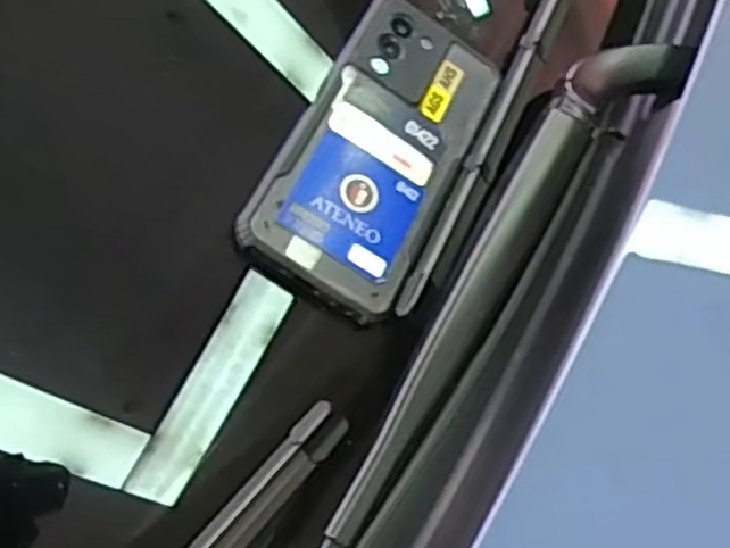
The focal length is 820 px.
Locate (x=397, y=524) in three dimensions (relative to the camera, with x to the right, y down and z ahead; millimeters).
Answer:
(14, 108, 353)

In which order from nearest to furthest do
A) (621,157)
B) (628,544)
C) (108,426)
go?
1. (621,157)
2. (628,544)
3. (108,426)

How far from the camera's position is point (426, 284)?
1.244 ft

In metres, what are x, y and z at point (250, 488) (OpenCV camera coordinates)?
(-0.044, 0.083, 0.317)

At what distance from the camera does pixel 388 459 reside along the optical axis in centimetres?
35.0

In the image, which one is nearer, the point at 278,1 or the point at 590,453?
the point at 590,453

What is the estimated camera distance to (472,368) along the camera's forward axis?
0.387 meters

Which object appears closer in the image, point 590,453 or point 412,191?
point 412,191

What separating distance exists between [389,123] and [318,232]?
0.072m

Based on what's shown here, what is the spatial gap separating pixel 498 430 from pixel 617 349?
1175 mm

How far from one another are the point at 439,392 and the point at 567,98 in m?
0.161

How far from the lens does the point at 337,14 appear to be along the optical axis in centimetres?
152.4

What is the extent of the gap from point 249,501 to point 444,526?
0.098 meters

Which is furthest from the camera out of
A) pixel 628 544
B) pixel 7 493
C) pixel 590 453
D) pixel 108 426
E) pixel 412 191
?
pixel 108 426

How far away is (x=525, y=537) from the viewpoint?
1255 millimetres

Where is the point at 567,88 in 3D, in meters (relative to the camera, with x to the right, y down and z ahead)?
(0.102, -0.093, 0.416)

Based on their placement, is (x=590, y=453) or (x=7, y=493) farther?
(x=590, y=453)

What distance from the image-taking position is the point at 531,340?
1.342 feet

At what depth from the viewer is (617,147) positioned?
468mm

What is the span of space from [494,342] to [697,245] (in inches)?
51.42

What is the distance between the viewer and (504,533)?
1.221 metres

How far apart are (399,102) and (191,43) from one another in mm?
1486

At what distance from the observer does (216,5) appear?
1473mm
